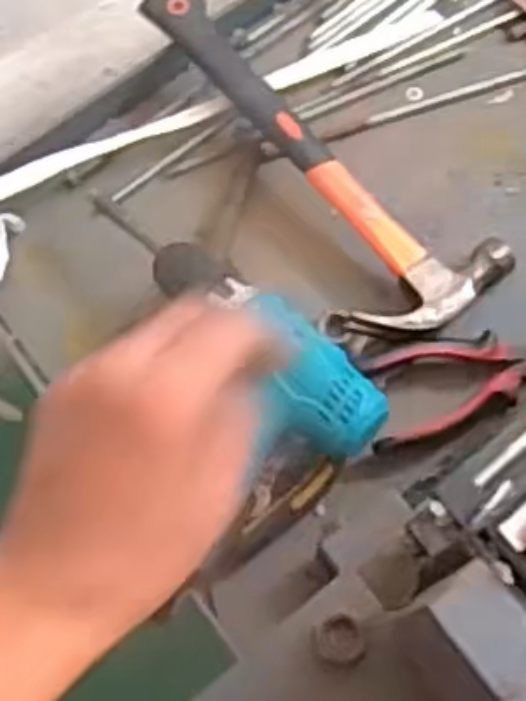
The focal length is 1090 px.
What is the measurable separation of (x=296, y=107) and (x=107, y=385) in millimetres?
463

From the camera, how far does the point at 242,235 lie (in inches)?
31.99

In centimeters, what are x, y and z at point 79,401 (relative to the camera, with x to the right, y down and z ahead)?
(-6.7, 1.7, 41.1)

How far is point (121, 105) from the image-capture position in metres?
0.826

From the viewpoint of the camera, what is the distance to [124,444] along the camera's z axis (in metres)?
0.401

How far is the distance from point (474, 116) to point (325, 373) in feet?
0.873

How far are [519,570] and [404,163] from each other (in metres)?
0.437

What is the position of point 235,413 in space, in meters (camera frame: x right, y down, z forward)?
(-0.010, 0.023, 0.425)

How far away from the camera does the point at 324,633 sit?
0.598 m

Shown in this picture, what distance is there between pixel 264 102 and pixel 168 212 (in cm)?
11.0

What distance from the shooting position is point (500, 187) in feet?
2.635

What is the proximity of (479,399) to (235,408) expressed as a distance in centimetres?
35.3

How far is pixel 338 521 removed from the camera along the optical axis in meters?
0.722

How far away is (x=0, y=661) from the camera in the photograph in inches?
14.97

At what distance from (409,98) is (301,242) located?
141 millimetres

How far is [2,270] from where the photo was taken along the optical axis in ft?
2.596

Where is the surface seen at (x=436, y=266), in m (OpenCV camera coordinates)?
(0.120, -0.058, 0.748)

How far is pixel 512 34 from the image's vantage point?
83.0 cm
